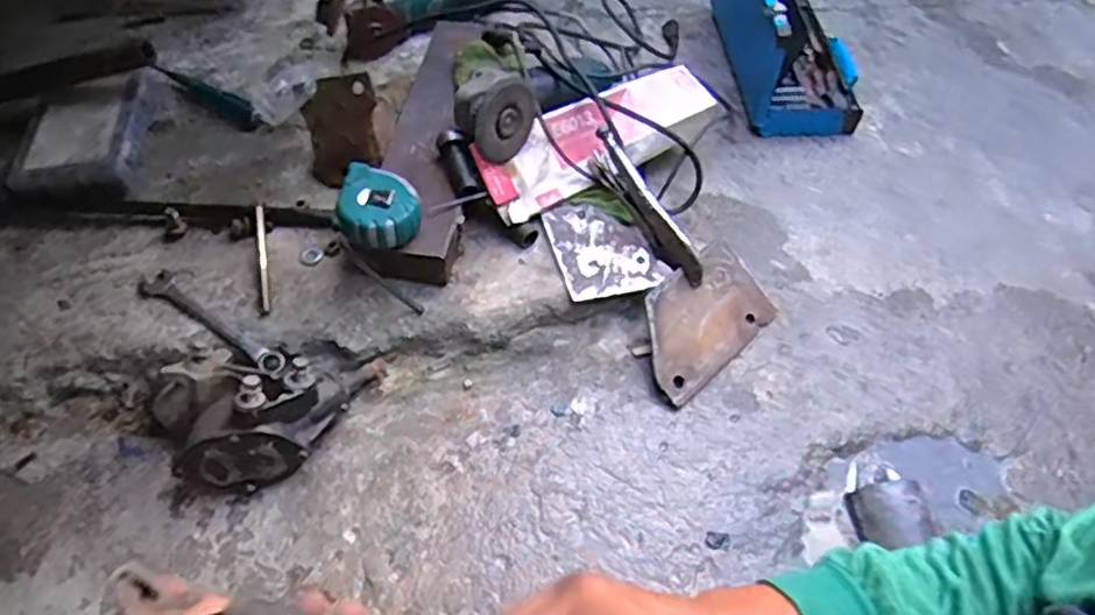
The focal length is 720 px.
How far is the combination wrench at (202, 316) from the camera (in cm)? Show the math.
Opposite edges: (143, 277), (286, 366)
True size across the line of sight ≈ 18.4 cm
Size in pixels = √((286 − 143)² + (366 − 277)²) = 168 px
Depth = focal length × true size ÷ size in pixels = 720 × 18.4 ÷ 168 = 78.9 cm
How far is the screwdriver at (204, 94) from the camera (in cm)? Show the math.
Opposite edges: (152, 65), (258, 126)
True size across the line of sight ≈ 17.0 cm
Size in pixels = √((258 − 152)² + (126 − 65)²) = 122 px
Depth = focal length × true size ÷ size in pixels = 720 × 17.0 ÷ 122 = 100.3 cm
